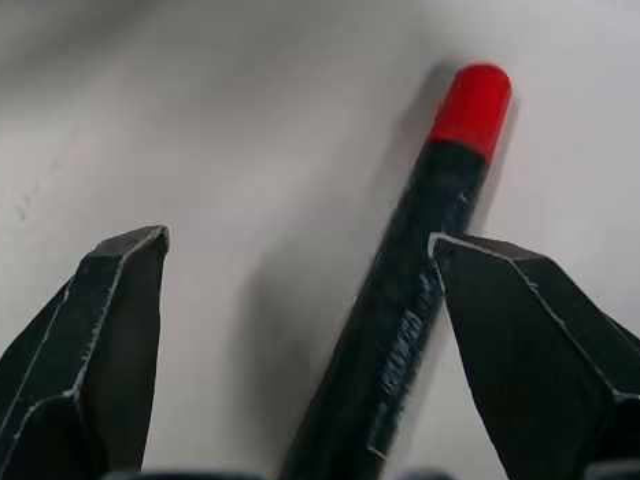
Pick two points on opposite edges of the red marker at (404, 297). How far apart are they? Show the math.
Real span ≈ 1.8 cm
Opposite edges: (363, 283), (437, 308)
Span in the image = √((437 - 363)² + (308 - 283)²) = 78 px
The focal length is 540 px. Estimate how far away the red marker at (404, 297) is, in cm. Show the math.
Distance = focal length · real span / span in the image = 540 · 1.8 / 78 = 12.5 cm
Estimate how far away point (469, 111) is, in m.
0.152
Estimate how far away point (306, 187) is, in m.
0.156
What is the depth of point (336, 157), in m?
0.161
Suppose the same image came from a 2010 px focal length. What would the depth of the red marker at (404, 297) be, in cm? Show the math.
Distance = focal length · real span / span in the image = 2010 · 1.8 / 78 = 46.4 cm
